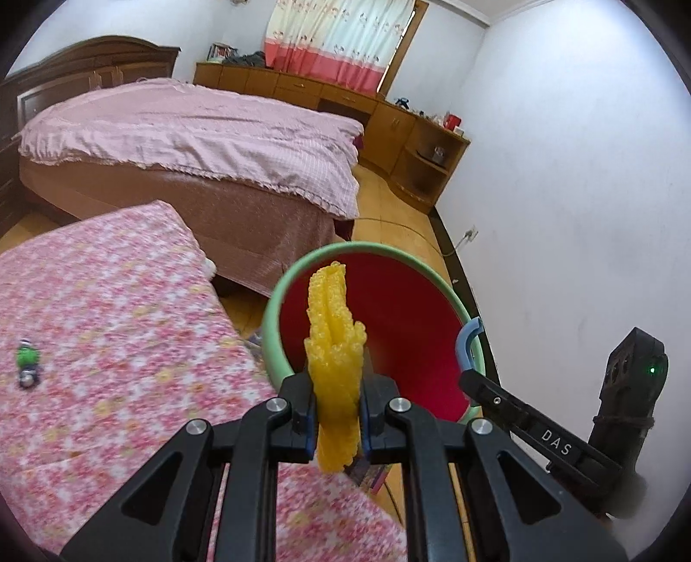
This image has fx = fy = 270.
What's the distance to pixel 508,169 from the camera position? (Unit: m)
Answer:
The estimated depth of pixel 508,169 from the camera is 1.25 m.
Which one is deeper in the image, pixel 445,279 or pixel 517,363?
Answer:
When pixel 517,363 and pixel 445,279 are compared by camera distance, the farther is pixel 445,279.
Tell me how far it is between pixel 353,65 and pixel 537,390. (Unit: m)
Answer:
Taking depth into account, pixel 353,65 and pixel 537,390 are 3.39 m apart.
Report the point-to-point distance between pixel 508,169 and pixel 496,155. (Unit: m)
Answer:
Pixel 508,169 and pixel 496,155 are 0.23 m apart.
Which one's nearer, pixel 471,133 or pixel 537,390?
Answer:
Weighing pixel 471,133 against pixel 537,390 for camera distance, the nearer is pixel 537,390.
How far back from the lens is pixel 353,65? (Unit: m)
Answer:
From the lens, pixel 353,65 is about 2.30 m away.
